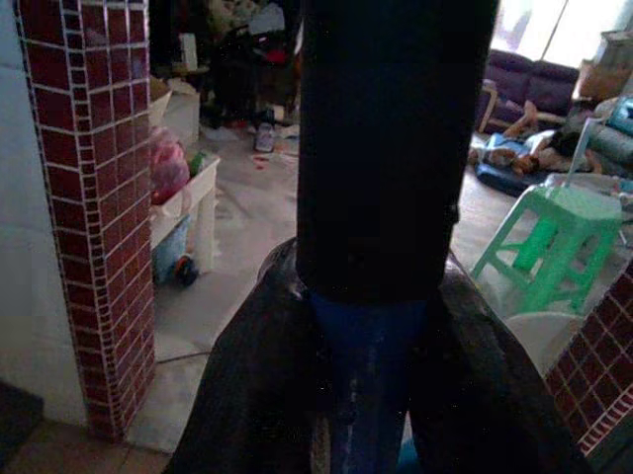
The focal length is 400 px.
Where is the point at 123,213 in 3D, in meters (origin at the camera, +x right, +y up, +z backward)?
(-0.303, 0.029, -0.628)

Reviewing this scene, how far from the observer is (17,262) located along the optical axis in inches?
23.91

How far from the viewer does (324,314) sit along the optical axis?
0.067 metres

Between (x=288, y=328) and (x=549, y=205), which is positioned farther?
(x=549, y=205)

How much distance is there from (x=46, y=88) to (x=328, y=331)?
526 millimetres

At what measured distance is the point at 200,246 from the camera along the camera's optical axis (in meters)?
1.280

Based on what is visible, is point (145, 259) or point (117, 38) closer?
point (117, 38)

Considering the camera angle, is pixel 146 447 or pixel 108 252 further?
pixel 146 447

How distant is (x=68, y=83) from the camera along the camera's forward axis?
45.4 centimetres

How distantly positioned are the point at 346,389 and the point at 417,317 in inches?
0.73

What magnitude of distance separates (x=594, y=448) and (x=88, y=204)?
88.8cm

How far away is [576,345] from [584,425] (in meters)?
0.141

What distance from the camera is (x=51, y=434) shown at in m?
0.825

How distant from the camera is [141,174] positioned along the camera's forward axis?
2.184 ft

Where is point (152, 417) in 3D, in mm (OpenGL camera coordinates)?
(-362, -408, -887)

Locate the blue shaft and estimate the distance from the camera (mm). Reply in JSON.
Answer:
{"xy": [365, 364], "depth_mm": 68}

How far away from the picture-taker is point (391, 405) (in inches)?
2.98

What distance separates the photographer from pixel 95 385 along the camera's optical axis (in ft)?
2.422
